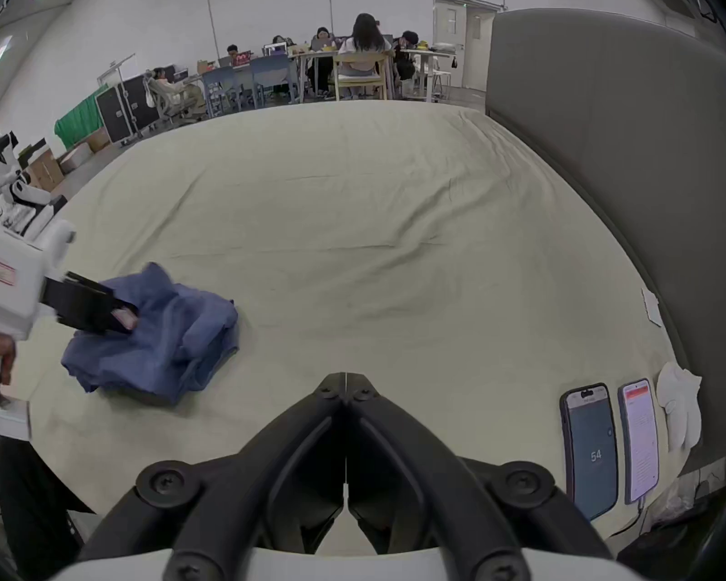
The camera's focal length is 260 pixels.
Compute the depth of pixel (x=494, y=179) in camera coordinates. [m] 0.515
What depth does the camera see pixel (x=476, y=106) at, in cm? 328.2
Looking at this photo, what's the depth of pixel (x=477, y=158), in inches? 22.8
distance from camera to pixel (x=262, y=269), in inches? 13.6
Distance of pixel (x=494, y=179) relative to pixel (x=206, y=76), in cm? 370.8
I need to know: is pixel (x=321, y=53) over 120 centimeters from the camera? yes
